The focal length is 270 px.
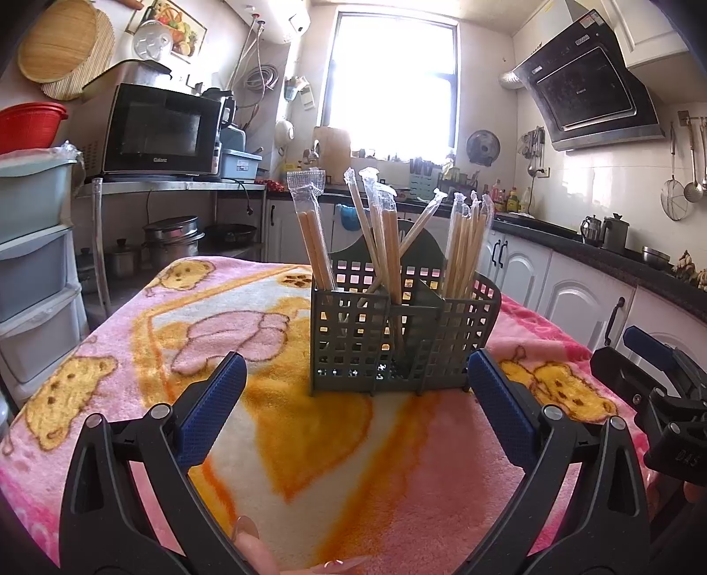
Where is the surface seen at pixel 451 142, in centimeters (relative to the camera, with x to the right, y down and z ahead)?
(81.8, -115.5, 193.5)

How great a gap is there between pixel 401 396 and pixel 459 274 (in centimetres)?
14.4

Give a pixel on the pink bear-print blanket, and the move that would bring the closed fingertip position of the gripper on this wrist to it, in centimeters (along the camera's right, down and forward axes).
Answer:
(336, 451), offset (-1.2, 9.5, 5.0)

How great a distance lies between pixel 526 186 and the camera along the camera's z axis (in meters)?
1.663

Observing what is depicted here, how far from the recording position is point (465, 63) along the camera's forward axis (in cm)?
164.8

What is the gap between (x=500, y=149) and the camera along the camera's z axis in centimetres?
180.0

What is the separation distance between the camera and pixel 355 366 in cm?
24.2

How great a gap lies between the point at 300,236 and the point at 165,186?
982mm

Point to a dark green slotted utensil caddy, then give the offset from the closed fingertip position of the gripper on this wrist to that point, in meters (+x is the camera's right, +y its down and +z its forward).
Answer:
(400, 336), offset (0.043, 0.014, 0.109)

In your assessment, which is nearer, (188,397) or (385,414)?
(188,397)

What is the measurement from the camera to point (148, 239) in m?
0.781

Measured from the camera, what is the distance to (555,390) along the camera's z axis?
252 mm

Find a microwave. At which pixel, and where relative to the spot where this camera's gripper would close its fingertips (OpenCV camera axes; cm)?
(164, 128), offset (-54.5, -47.8, 42.3)

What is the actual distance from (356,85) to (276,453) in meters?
2.488

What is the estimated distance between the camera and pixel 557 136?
1.116m

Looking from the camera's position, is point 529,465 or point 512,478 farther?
point 512,478

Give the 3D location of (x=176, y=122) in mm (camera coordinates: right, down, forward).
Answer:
(-526, -476, 584)

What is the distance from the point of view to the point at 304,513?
0.125m

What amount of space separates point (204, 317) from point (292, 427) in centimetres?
23.5

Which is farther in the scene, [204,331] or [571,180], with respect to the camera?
[571,180]
